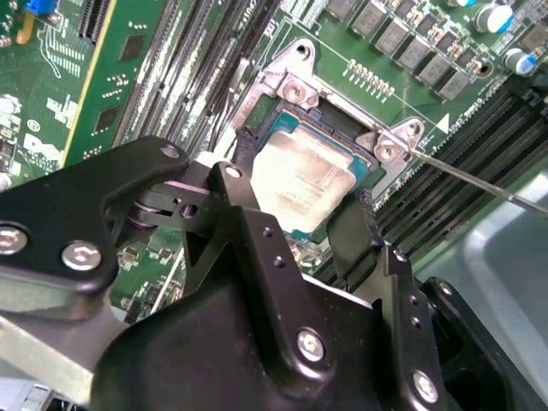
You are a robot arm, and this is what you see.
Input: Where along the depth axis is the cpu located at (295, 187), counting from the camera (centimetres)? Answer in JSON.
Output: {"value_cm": 15.1}
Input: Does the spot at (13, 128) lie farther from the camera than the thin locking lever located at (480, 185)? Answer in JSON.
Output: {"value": true}
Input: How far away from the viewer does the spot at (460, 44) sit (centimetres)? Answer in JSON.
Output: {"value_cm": 12.2}
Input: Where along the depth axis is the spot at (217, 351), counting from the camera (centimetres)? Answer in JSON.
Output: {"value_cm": 5.9}
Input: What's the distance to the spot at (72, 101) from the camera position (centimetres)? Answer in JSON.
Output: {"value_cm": 14.1}
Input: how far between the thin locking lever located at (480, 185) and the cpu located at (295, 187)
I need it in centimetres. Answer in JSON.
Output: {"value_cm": 7.1}
